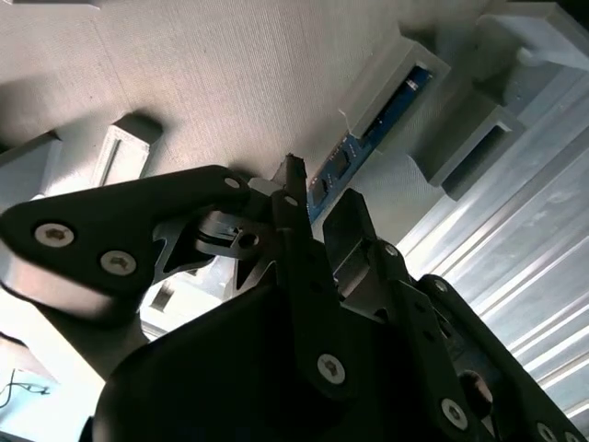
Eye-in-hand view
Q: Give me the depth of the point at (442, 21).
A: About 12.9 centimetres from the camera.
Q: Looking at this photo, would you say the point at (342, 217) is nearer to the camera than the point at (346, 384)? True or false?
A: False
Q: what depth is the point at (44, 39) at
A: About 13.8 centimetres.
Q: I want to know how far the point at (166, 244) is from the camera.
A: About 9.5 centimetres from the camera.
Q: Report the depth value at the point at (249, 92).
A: Roughly 14.5 centimetres.
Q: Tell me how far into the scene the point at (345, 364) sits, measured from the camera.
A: I'd say 6.9 centimetres.
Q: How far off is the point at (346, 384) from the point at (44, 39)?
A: Approximately 16.2 centimetres.
